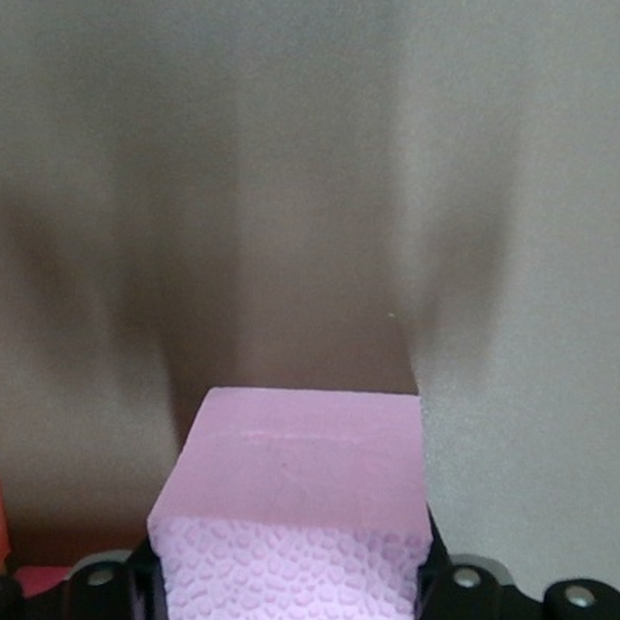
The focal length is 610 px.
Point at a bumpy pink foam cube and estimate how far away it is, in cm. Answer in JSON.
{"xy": [290, 528], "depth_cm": 11.6}
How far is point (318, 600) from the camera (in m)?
0.120
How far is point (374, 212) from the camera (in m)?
0.155
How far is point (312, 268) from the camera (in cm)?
16.1
